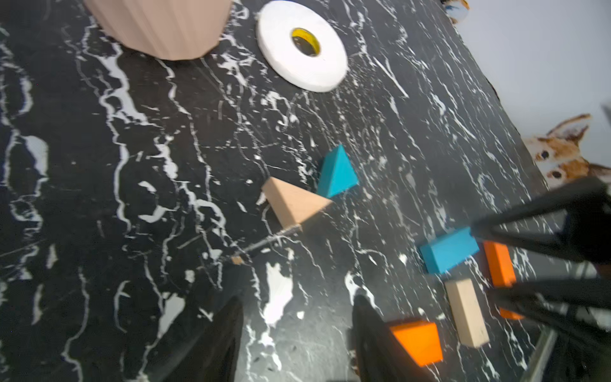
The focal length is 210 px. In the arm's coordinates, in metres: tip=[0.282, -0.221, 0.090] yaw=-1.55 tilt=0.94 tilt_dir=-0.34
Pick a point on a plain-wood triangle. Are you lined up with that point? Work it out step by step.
Plain-wood triangle: pixel (296, 204)
Where the gripper would land if it went straight down: (252, 294)
Offset right in the picture ~ 0.021 m
Offset up in the picture ~ 0.063 m
Picture right, in the arm's axes = (cos(yaw), sin(yaw)) = (cos(-1.55), sin(-1.55)) = (0.021, -1.000)
Picture up, in the arm's axes = (-sin(yaw), cos(yaw)) = (1.000, 0.021)
Move = offset right * picture right + offset up * picture up = 0.021 * (0.021, -1.000) + 0.063 * (1.000, 0.021) = (0.063, -0.020) m
New position = tip + move = (0.282, -0.221) + (0.063, -0.020) = (0.345, -0.241) m
Distance to move = sqrt(0.063**2 + (-0.020)**2) = 0.066 m
Lined up (within 0.02 m)? 0.066 >= 0.02, so no
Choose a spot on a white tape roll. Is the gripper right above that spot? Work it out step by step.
White tape roll: pixel (289, 23)
Where the gripper would land if it went straight down: (252, 294)
Offset right in the picture ~ 0.018 m
Offset up in the picture ~ 0.283 m
Picture right, in the arm's axes = (cos(yaw), sin(yaw)) = (cos(-1.55), sin(-1.55)) = (0.021, -1.000)
Picture up, in the arm's axes = (-sin(yaw), cos(yaw)) = (1.000, 0.021)
Move = offset right * picture right + offset up * picture up = 0.018 * (0.021, -1.000) + 0.283 * (1.000, 0.021) = (0.283, -0.012) m
New position = tip + move = (0.282, -0.221) + (0.283, -0.012) = (0.565, -0.233) m
Distance to move = sqrt(0.283**2 + (-0.012)**2) = 0.283 m
Lined up (within 0.02 m)? 0.283 >= 0.02, so no
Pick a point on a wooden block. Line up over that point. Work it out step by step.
Wooden block: pixel (469, 324)
Where the gripper would land if it went straight down: (252, 294)
Offset right in the picture ~ 0.233 m
Offset up in the picture ~ -0.032 m
Picture right, in the arm's axes = (cos(yaw), sin(yaw)) = (cos(-1.55), sin(-1.55)) = (0.021, -1.000)
Picture up, in the arm's axes = (-sin(yaw), cos(yaw)) = (1.000, 0.021)
Move = offset right * picture right + offset up * picture up = 0.233 * (0.021, -1.000) + (-0.032) * (1.000, 0.021) = (-0.027, -0.234) m
New position = tip + move = (0.282, -0.221) + (-0.027, -0.234) = (0.255, -0.455) m
Distance to move = sqrt((-0.027)**2 + (-0.234)**2) = 0.236 m
Lined up before the move (within 0.02 m)? 0.236 >= 0.02, so no
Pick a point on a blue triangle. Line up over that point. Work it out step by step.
Blue triangle: pixel (338, 177)
Where the gripper would land if it went straight down: (252, 294)
Offset right in the picture ~ 0.063 m
Offset up in the picture ~ 0.092 m
Picture right, in the arm's axes = (cos(yaw), sin(yaw)) = (cos(-1.55), sin(-1.55)) = (0.021, -1.000)
Picture up, in the arm's axes = (-sin(yaw), cos(yaw)) = (1.000, 0.021)
Move = offset right * picture right + offset up * picture up = 0.063 * (0.021, -1.000) + 0.092 * (1.000, 0.021) = (0.093, -0.061) m
New position = tip + move = (0.282, -0.221) + (0.093, -0.061) = (0.375, -0.282) m
Distance to move = sqrt(0.093**2 + (-0.061)**2) = 0.111 m
Lined up before the move (within 0.02 m)? 0.111 >= 0.02, so no
